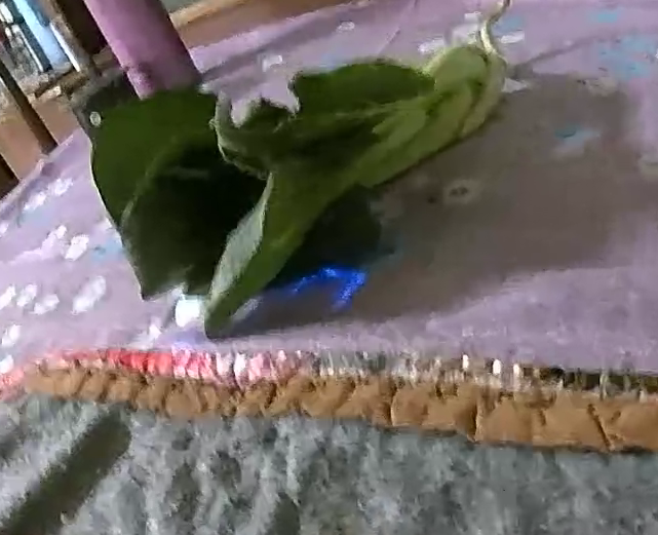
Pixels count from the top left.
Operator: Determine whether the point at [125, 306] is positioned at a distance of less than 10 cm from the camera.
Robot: No.
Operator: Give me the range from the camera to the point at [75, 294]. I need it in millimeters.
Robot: ~335 mm.
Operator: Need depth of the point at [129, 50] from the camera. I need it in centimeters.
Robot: ~56.7 cm.
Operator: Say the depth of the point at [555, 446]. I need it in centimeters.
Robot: ~13.3 cm.
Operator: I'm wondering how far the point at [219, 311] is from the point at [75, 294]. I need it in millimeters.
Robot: ~159 mm.
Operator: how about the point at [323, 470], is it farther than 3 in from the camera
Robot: Yes.
